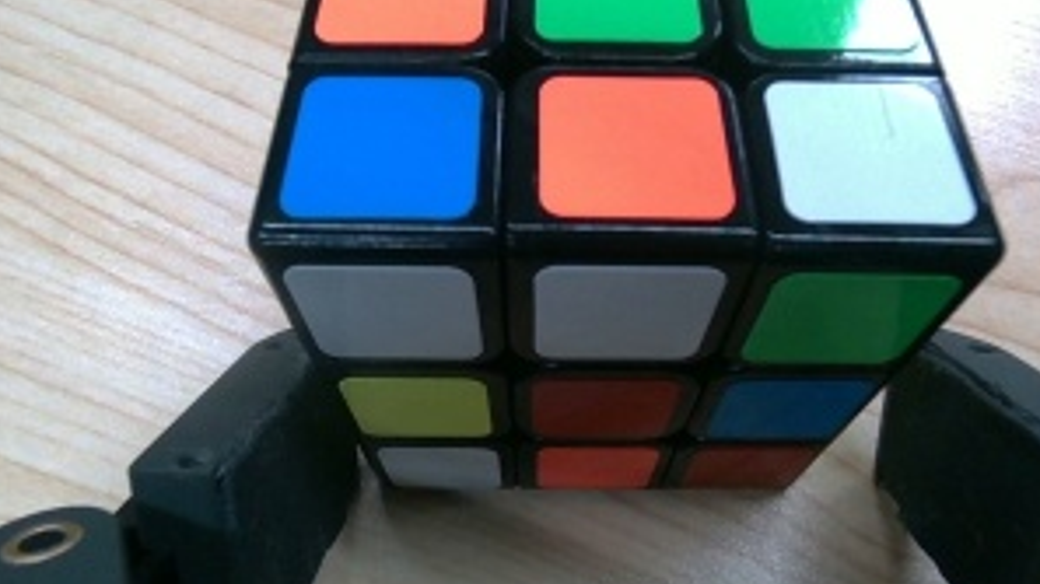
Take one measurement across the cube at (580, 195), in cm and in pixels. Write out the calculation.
Real span ≈ 5.0 cm
Endpoints: (260, 195), (985, 195)
Apparent span = 985 − 260 = 725 px
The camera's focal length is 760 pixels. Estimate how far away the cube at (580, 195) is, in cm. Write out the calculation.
Depth = focal length × real span ÷ apparent span = 760 × 5.0 ÷ 725 = 5.2 cm
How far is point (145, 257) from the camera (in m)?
0.123
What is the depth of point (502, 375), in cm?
6.6
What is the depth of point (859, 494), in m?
0.104
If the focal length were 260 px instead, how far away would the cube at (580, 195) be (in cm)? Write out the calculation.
Depth = focal length × real span ÷ apparent span = 260 × 5.0 ÷ 725 = 1.8 cm
